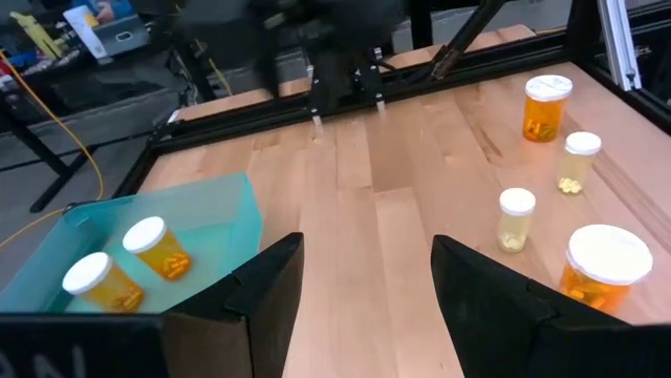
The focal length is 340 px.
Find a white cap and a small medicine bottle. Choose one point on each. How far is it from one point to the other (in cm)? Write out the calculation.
White cap: pixel (609, 253), depth ≈ 22.5 cm
Small medicine bottle: pixel (518, 200), depth ≈ 28.2 cm
Gap across the image ≈ 4.7 cm
Depth gap = 28.2 − 22.5 = 5.7 cm
Total distance = √(gap across the image² + depth gap²) = √(4.7² + 5.7²) = 7.4 cm
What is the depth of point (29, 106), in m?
3.054
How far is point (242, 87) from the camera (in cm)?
310.0
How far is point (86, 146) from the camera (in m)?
2.966
